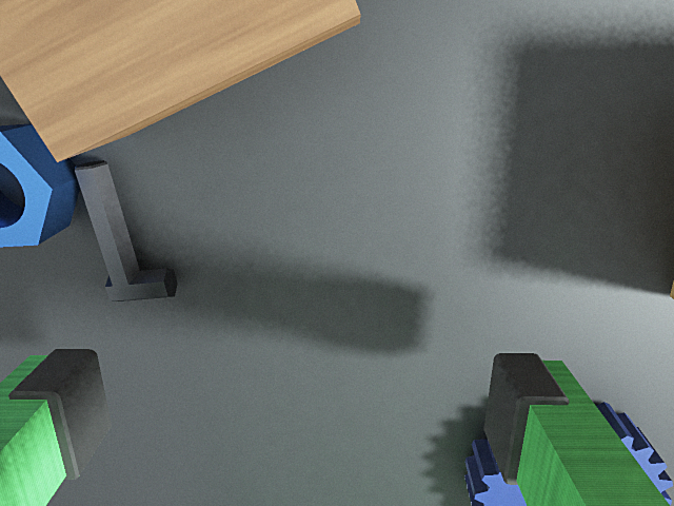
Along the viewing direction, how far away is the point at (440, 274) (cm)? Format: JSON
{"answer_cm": 12.5}
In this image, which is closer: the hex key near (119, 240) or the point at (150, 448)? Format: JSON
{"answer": "hex key near (119, 240)"}
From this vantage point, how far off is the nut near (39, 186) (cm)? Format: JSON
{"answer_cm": 10.6}
